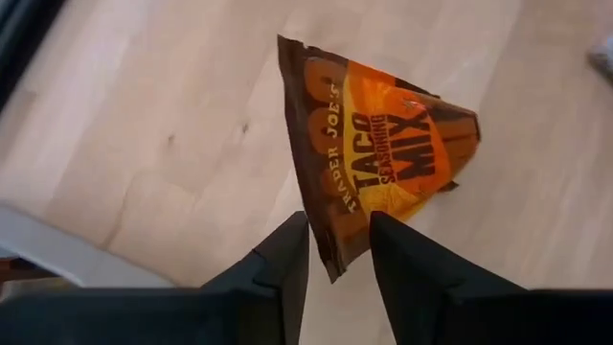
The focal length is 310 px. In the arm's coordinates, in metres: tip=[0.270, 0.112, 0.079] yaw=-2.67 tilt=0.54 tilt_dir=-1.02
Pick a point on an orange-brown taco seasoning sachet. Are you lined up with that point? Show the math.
Orange-brown taco seasoning sachet: at (384, 144)
Where the gripper would land: (337, 229)
Offset right in the picture: about 0.017 m
Offset up in the picture: about 0.031 m
Picture right, in the arm's axes = (cos(yaw), sin(yaw)) = (cos(-2.67), sin(-2.67)) = (-0.891, -0.454)
Picture up, in the arm's axes = (-sin(yaw), cos(yaw)) = (0.454, -0.891)
Move = offset right * picture right + offset up * picture up = 0.017 * (-0.891, -0.454) + 0.031 * (0.454, -0.891) = (-0.001, -0.035) m
Target = tip + move = (0.270, 0.112) + (-0.001, -0.035) = (0.269, 0.077) m
Length of the move = sqrt((-0.001)^2 + (-0.035)^2) = 0.035 m
Lined up (within 0.02 m)? 0.035 >= 0.02, so no
